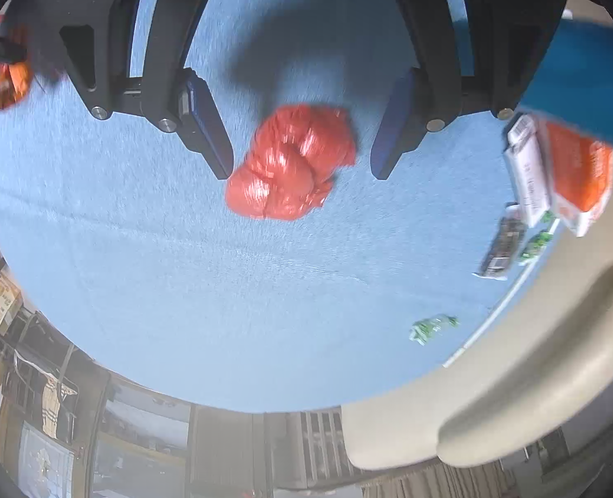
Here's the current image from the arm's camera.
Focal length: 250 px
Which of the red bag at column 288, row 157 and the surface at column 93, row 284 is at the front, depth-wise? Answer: the red bag at column 288, row 157
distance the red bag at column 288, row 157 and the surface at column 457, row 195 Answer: 162 mm
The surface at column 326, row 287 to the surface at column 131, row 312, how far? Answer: 241 mm
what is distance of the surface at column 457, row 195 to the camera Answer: 193 mm
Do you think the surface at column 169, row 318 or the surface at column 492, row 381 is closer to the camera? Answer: the surface at column 169, row 318
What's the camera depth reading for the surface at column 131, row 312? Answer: 252 mm
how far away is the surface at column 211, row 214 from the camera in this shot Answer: 187 mm
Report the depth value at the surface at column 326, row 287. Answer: 244 mm
